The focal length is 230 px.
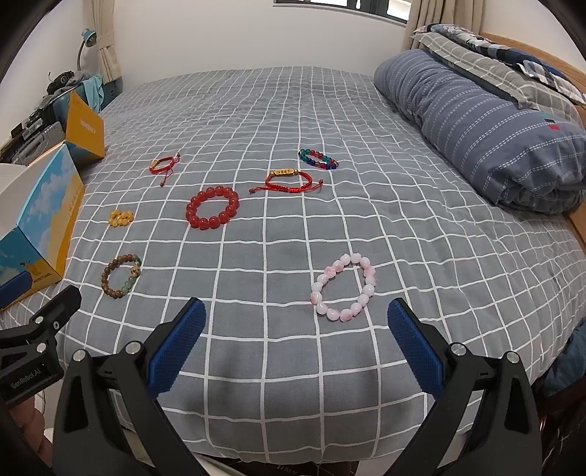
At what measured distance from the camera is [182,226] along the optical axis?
254 millimetres

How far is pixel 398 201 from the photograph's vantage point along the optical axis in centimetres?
30.8

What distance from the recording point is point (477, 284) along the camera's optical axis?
0.219 metres

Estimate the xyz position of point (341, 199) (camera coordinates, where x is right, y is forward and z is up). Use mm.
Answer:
(58, 302, 54)

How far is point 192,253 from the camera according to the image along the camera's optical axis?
0.752 feet

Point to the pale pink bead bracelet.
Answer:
[343, 287]

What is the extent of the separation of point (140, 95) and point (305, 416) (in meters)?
1.350

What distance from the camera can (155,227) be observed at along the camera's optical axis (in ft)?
0.815

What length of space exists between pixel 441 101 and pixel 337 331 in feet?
1.859

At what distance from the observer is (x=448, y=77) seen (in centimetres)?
39.5

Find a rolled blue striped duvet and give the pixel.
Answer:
(483,121)

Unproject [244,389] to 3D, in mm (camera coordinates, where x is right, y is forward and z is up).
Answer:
(-44, 147, -120)

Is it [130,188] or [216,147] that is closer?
[130,188]

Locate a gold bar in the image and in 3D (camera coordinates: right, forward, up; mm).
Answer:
[283, 172], at (-23, 330, 100)

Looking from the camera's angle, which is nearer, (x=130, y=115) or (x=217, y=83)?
(x=130, y=115)

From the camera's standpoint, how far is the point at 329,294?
213 mm

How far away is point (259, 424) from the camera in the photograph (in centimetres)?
13.0

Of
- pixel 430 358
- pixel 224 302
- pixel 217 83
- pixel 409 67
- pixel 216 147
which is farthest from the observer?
pixel 217 83

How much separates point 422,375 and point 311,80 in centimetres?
104.4

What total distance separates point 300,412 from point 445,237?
269mm
